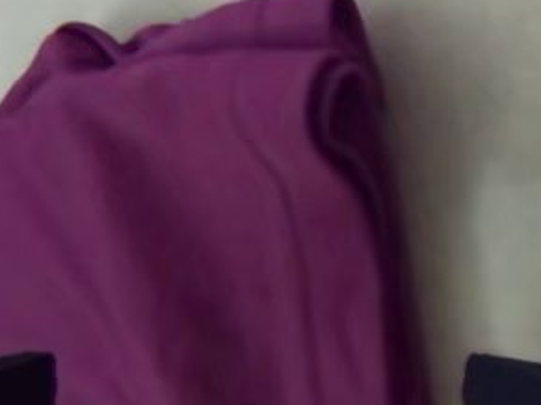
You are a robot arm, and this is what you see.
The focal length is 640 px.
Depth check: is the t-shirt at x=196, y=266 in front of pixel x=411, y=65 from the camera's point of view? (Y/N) N.
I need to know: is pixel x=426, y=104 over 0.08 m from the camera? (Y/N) Y.
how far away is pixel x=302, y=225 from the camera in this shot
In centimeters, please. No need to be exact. 14 cm.
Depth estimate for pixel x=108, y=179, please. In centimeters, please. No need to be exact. 16 cm.
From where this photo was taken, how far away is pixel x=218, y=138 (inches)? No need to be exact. 5 in.
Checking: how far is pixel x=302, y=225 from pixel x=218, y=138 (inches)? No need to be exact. 1 in.
